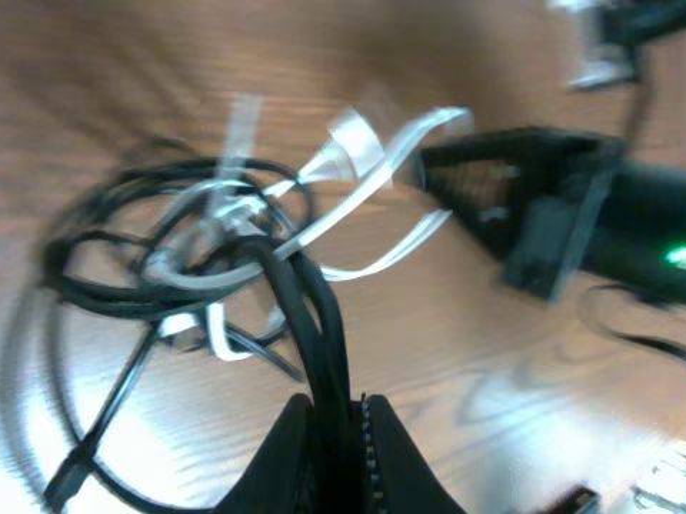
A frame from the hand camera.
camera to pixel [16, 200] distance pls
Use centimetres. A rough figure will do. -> Along the camera's viewing axis, pixel [16, 200] is 25 cm out.
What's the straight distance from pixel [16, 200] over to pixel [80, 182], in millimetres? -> The actual distance between pixel [16, 200] and pixel [80, 182] is close to 33 mm.
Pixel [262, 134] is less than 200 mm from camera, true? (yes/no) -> no
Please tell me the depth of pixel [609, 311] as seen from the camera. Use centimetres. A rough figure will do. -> Measured from the camera, pixel [609, 311] is 62 cm away.
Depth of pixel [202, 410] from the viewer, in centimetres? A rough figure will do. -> Along the camera's viewing axis, pixel [202, 410] is 31 cm out.
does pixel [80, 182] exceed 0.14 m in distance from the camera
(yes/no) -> yes
